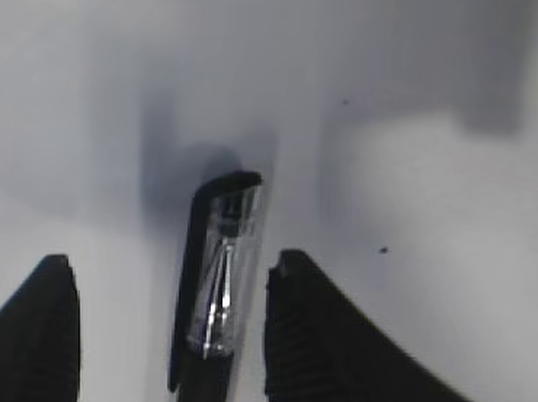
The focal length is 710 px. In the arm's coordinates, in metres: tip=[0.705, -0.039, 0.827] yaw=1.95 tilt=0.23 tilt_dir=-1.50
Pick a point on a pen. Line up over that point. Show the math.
Pen: pixel (218, 282)
Where the gripper would land: (190, 213)
Error right in the image ≈ 0.006 m
Error up in the image ≈ -0.012 m
Image right, in the arm's axes = (cos(yaw), sin(yaw)) = (cos(1.95), sin(1.95)) = (-0.370, 0.929)
Image up, in the arm's axes = (-sin(yaw), cos(yaw)) = (-0.929, -0.370)
Move = error right × image right + error up × image up = 0.006 × (-0.370, 0.929) + (-0.012) × (-0.929, -0.370) = (0.009, 0.010) m
New position = tip + move = (0.705, -0.039) + (0.009, 0.010) = (0.714, -0.029) m
Length of the move = √(0.009² + 0.010²) = 0.013 m
Lined up before moving (within 0.02 m)? 0.013 < 0.02, so yes
